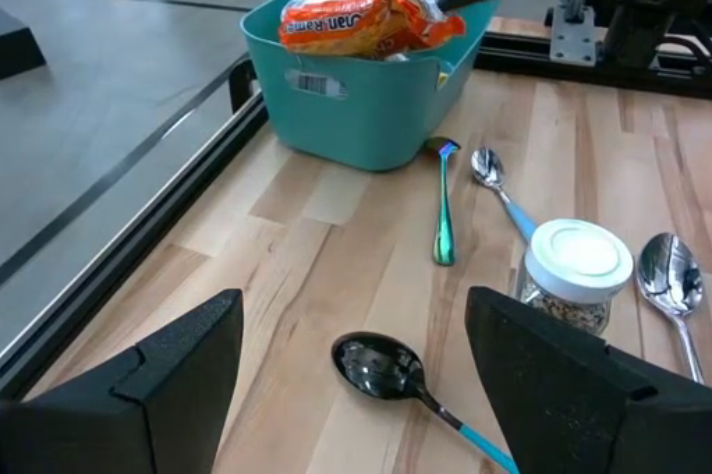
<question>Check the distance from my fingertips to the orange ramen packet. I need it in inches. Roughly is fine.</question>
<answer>about 10 inches</answer>
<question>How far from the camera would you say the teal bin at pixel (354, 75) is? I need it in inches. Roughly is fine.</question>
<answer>about 14 inches</answer>
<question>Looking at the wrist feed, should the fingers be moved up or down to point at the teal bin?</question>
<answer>up</answer>
